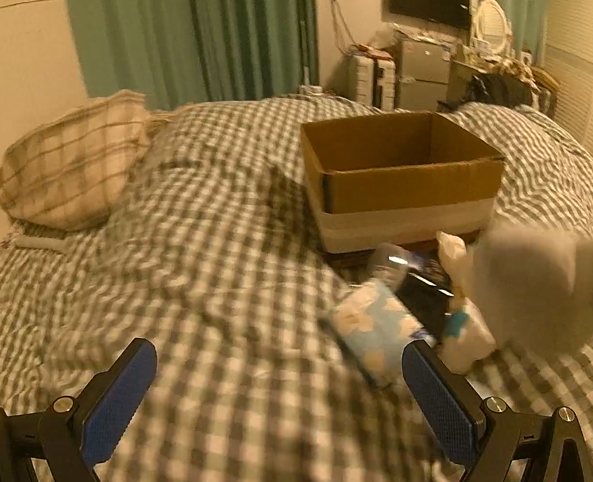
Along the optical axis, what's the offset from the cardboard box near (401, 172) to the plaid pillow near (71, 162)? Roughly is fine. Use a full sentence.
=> The plaid pillow near (71, 162) is farther from the camera than the cardboard box near (401, 172) by 13 centimetres.
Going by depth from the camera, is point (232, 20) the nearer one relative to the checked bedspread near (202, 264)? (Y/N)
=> N
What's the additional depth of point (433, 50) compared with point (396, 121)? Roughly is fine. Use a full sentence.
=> How much farther point (433, 50) is than point (396, 121) from the camera: 125 centimetres.
